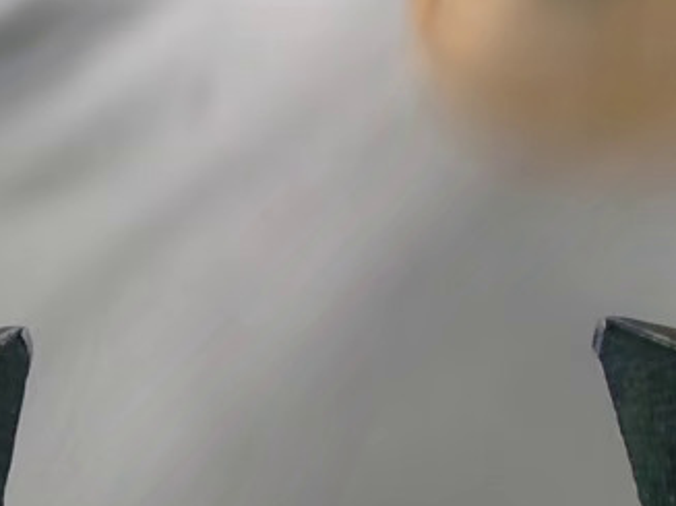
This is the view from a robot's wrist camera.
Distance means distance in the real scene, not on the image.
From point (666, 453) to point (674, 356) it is 1.1cm.
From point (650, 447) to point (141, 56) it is 21.8cm.
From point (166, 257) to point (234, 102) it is 5.5cm.
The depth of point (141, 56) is 26.8cm.
